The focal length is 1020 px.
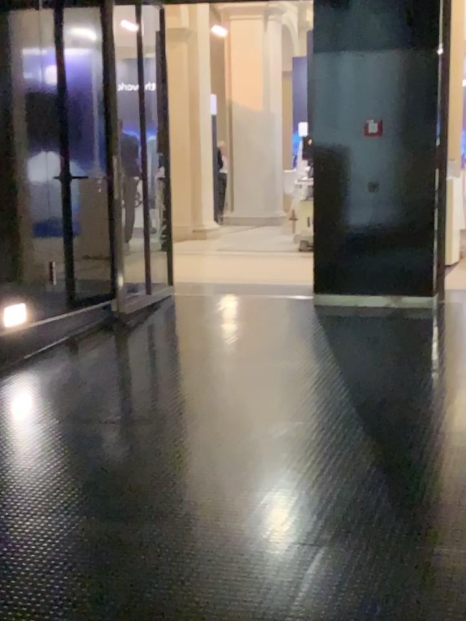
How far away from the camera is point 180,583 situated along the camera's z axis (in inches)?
140

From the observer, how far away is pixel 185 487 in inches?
176

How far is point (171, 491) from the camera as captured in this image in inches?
174

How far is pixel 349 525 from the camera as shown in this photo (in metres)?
3.98

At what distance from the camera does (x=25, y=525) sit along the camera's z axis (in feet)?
13.5
